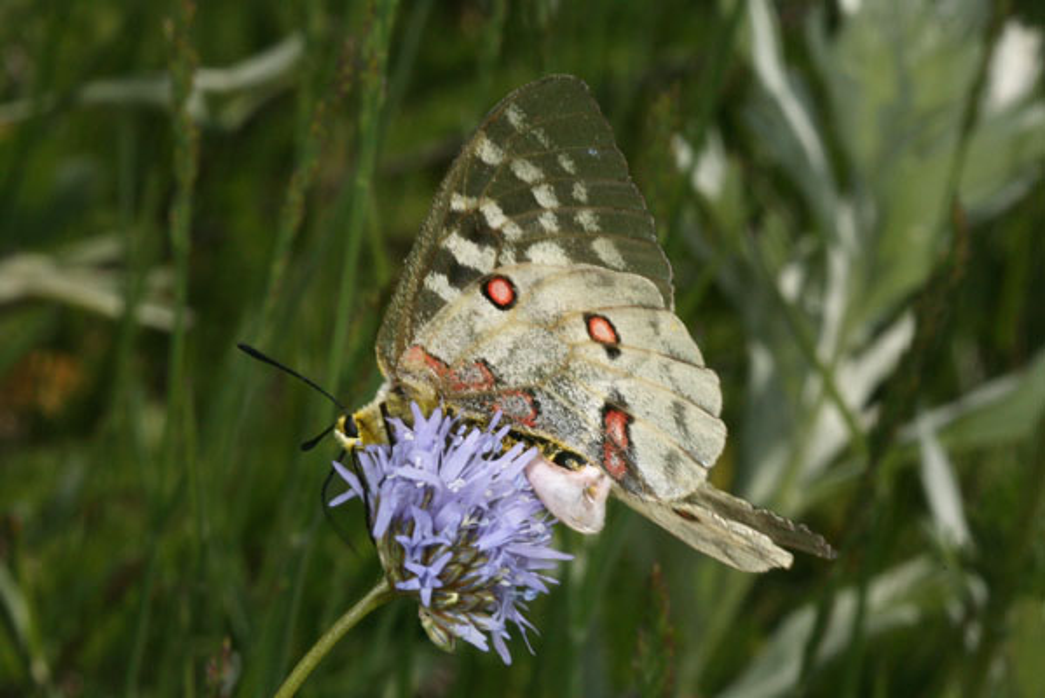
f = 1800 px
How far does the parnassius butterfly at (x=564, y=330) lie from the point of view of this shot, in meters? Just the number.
0.147
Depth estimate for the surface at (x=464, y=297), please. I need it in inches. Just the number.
5.7
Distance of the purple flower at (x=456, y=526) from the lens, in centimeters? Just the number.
12.3
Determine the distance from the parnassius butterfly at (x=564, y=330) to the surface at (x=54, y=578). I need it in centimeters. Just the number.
6.7
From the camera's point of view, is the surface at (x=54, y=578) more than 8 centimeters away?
Yes.
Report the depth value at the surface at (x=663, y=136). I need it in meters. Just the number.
0.146
